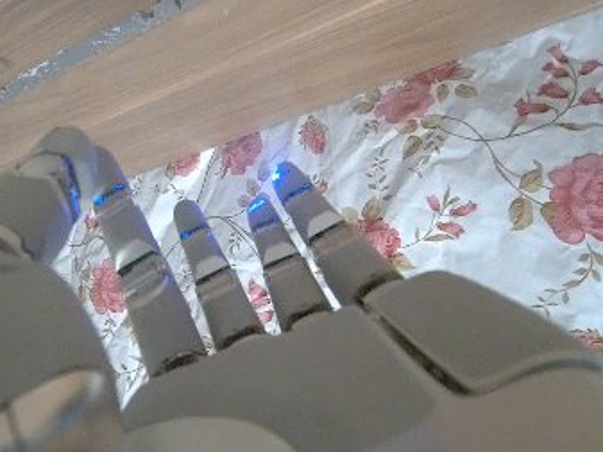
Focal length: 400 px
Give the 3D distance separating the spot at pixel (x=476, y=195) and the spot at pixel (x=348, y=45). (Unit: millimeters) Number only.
188
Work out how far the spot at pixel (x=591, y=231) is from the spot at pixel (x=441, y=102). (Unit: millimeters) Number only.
178
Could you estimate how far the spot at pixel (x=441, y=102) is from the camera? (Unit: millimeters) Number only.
469
